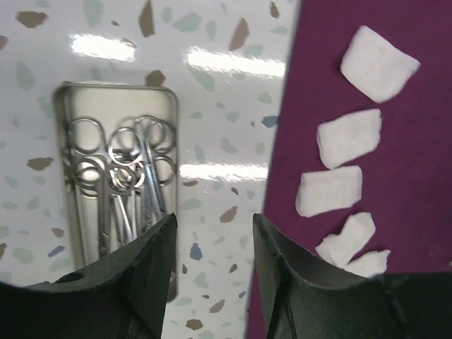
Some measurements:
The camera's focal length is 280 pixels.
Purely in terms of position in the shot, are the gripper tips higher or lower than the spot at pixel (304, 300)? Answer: The gripper tips are higher in the shot.
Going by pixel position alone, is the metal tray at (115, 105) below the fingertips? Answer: No.
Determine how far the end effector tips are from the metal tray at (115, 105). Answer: I'd put it at 5.4 inches.
